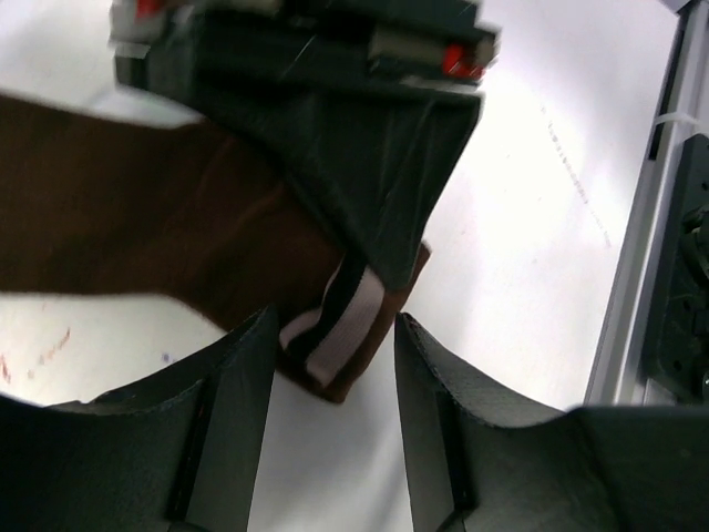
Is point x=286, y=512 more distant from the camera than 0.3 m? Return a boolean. False
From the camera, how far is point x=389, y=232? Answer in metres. Approximately 0.16 m.
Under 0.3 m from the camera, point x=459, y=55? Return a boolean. True
